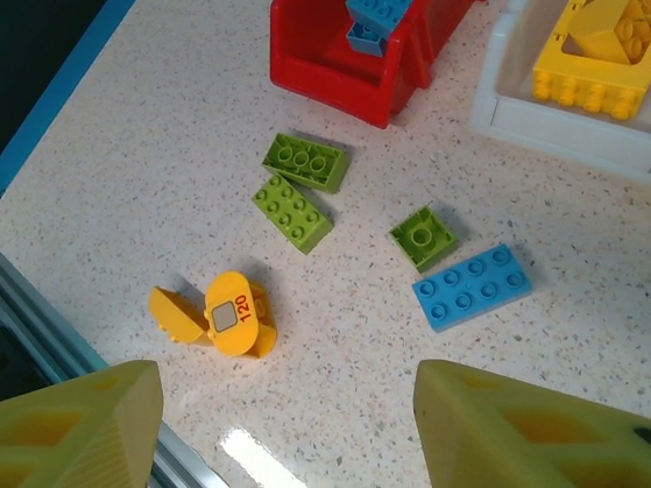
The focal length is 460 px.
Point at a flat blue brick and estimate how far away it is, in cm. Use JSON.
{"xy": [473, 287], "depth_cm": 28.1}
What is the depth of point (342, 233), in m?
0.351
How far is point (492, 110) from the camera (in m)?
0.293
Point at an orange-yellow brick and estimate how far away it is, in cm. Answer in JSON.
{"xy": [599, 40], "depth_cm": 27.5}
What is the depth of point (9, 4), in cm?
55.7
